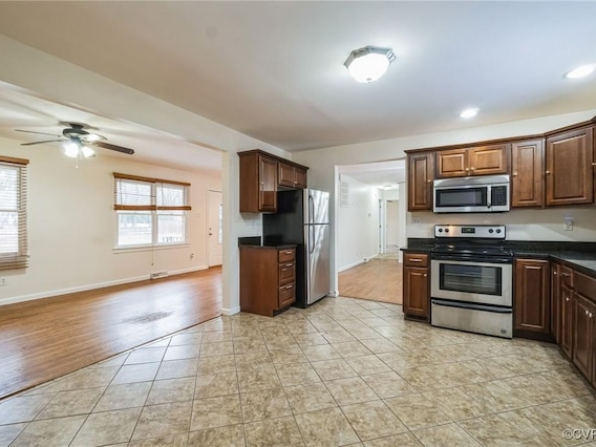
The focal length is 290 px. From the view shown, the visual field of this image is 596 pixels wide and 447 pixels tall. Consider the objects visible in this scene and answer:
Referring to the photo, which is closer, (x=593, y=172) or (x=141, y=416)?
(x=141, y=416)

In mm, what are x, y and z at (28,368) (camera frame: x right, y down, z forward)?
(-2371, 1280, 2471)

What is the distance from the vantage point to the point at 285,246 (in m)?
4.02

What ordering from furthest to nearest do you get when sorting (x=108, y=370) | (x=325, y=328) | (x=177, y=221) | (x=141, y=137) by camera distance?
(x=177, y=221) → (x=141, y=137) → (x=325, y=328) → (x=108, y=370)

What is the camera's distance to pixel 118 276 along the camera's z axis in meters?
5.84

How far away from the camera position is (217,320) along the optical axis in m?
3.72

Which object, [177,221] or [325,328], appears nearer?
[325,328]

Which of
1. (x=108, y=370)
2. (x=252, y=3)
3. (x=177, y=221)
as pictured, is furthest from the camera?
(x=177, y=221)

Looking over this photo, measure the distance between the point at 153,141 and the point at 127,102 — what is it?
1.77m

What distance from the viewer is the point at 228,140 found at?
3901mm

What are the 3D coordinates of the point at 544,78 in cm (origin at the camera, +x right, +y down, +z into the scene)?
(217, -128, 257)

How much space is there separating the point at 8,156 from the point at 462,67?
6191 millimetres

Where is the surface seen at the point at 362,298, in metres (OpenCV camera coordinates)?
(1.07, 1.24, 4.76)

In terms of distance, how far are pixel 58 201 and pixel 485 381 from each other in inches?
257

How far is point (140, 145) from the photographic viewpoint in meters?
4.65

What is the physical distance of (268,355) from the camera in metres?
2.75

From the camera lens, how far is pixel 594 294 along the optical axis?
208 centimetres

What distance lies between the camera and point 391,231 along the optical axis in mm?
12321

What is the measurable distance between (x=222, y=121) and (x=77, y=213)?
3699 millimetres

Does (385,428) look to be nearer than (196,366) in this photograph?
Yes

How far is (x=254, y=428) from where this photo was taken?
1.77 m

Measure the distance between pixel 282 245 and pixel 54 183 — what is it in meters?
4.21

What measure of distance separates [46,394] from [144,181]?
491 centimetres
